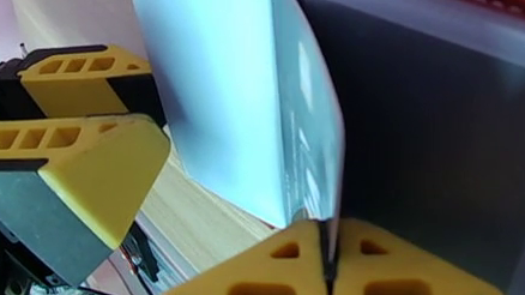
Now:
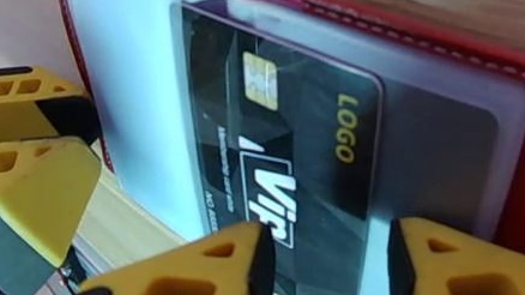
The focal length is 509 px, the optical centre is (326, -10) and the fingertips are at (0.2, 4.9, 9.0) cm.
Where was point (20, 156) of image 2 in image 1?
[83, 132]
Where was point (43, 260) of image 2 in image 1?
[99, 241]
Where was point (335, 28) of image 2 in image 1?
out of view
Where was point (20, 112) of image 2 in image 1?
[90, 89]
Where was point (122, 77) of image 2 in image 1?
[196, 51]
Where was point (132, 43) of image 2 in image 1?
[206, 14]
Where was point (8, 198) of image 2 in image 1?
[65, 174]
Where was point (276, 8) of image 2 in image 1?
out of view
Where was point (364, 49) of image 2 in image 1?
[444, 15]
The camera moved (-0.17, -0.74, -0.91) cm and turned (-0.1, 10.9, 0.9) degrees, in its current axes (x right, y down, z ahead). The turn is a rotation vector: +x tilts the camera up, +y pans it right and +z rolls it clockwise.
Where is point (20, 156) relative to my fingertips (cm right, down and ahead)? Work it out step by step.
Same point in image 1: (83, 132)
Lens distortion: too large to triangulate
Depth by eye ≈ 12.5 cm
Right of the camera ≈ -9.3 cm
Down from the camera ≈ 5.0 cm
Offset = (right, down, depth) − fingertips = (-9.3, 5.0, 12.5) − (0.2, 4.9, 9.0) = (-9.5, 0.1, 3.5) cm
Between the fingers? no
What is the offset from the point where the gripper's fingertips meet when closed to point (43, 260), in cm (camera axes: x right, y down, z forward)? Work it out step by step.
Same point in image 1: (99, 241)
Lens distortion: too large to triangulate
Depth by eye ≈ 12.0 cm
Right of the camera ≈ -8.8 cm
Down from the camera ≈ 8.4 cm
Offset = (right, down, depth) − fingertips = (-8.8, 8.4, 12.0) − (0.2, 4.9, 9.0) = (-9.0, 3.5, 3.0) cm
Between the fingers? no
